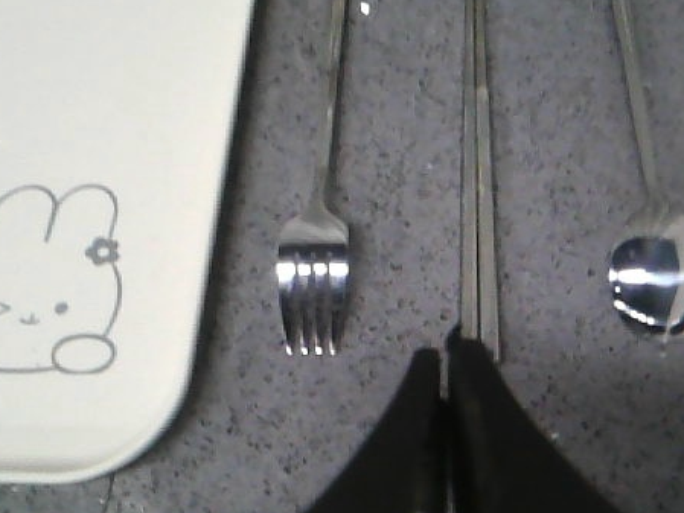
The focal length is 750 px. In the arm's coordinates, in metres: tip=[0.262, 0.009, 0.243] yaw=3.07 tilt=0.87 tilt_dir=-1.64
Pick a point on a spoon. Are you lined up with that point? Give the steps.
Spoon: pixel (661, 288)
Spot straight below the gripper: (457, 510)
Gap right in the image ~ 0.074 m
Gap up in the image ~ 0.070 m
Image right, in the arm's axes = (cos(yaw), sin(yaw)) = (cos(3.07), sin(3.07)) = (-0.997, 0.072)
Image up, in the arm's axes = (-sin(yaw), cos(yaw)) = (-0.072, -0.997)
Move = gap right * image right + gap up * image up = 0.074 * (-0.997, 0.072) + 0.070 * (-0.072, -0.997) = (-0.079, -0.064) m
Target = tip + move = (0.262, 0.009) + (-0.079, -0.064) = (0.183, -0.055) m
Length of the move = sqrt((-0.079)**2 + (-0.064)**2) = 0.102 m
Lined up (within 0.02 m)? 0.102 >= 0.02, so no
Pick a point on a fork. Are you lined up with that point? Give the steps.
Fork: pixel (313, 239)
Spot straight below the gripper: (457, 510)
Gap right in the image ~ -0.048 m
Gap up in the image ~ 0.086 m
Image right, in the arm's axes = (cos(yaw), sin(yaw)) = (cos(3.07), sin(3.07)) = (-0.997, 0.072)
Image up, in the arm's axes = (-sin(yaw), cos(yaw)) = (-0.072, -0.997)
Move = gap right * image right + gap up * image up = -0.048 * (-0.997, 0.072) + 0.086 * (-0.072, -0.997) = (0.042, -0.089) m
Target = tip + move = (0.262, 0.009) + (0.042, -0.089) = (0.304, -0.080) m
Length of the move = sqrt(0.042**2 + (-0.089)**2) = 0.098 m
Lined up (within 0.02 m)? 0.098 >= 0.02, so no
